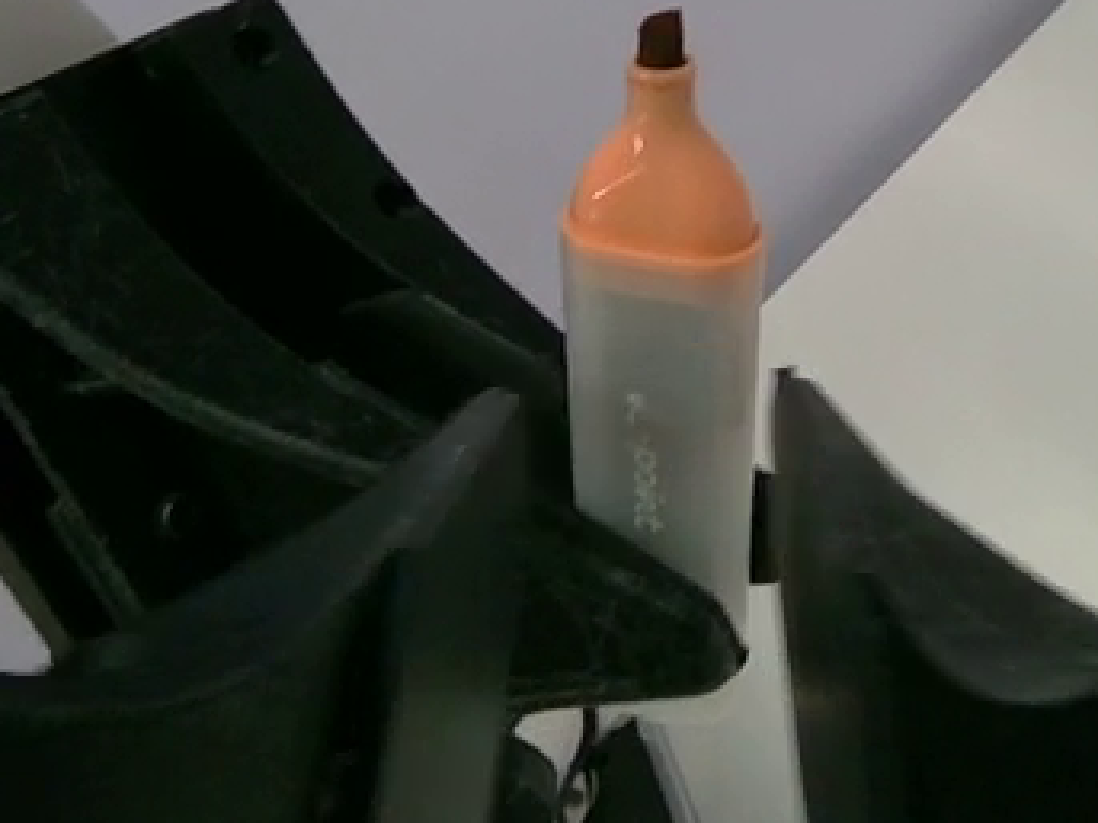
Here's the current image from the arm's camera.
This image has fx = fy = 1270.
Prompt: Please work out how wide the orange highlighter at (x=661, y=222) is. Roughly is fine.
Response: roughly 2 cm

